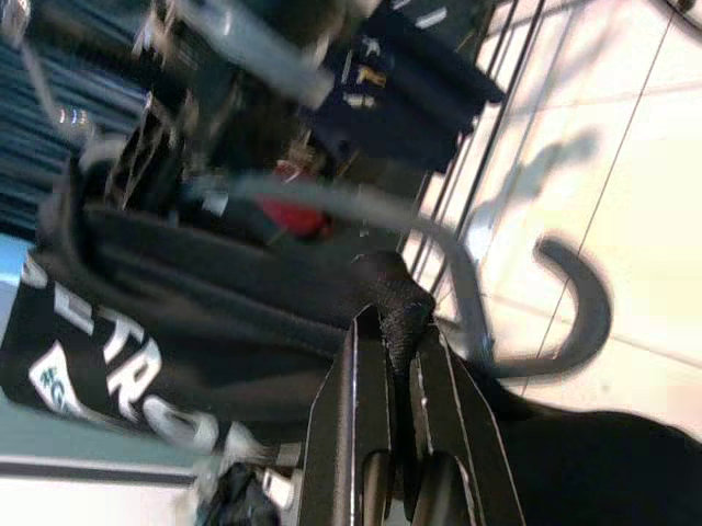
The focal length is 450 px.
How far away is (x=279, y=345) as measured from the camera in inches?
5.48

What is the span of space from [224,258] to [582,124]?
3.083 feet

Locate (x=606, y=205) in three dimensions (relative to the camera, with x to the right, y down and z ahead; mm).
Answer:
(467, -100, 827)

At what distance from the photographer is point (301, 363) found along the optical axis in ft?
0.450

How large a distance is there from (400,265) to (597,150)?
35.56 inches

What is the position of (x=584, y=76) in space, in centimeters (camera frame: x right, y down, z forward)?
(46.9, -37.2, 90.9)

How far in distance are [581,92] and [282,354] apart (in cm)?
97.8

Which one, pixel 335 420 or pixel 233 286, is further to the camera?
pixel 233 286

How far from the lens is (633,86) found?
835 mm

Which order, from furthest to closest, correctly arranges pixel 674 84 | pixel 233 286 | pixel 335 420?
pixel 674 84 > pixel 233 286 > pixel 335 420

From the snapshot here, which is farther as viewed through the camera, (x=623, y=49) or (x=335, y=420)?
(x=623, y=49)

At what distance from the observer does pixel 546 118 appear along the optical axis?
3.125 feet

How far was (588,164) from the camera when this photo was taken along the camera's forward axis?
868mm

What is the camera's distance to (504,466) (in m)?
0.065

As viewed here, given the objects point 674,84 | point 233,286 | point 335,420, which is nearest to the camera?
point 335,420

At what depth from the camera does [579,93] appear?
0.909 m

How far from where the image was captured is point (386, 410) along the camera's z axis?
0.234 feet

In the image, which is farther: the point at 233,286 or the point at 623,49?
the point at 623,49

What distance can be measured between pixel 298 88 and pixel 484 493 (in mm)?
128

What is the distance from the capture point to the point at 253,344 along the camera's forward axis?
0.143 m

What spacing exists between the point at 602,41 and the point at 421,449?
1.066m

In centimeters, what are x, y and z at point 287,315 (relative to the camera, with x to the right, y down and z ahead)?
(-1.9, 1.6, 13.1)
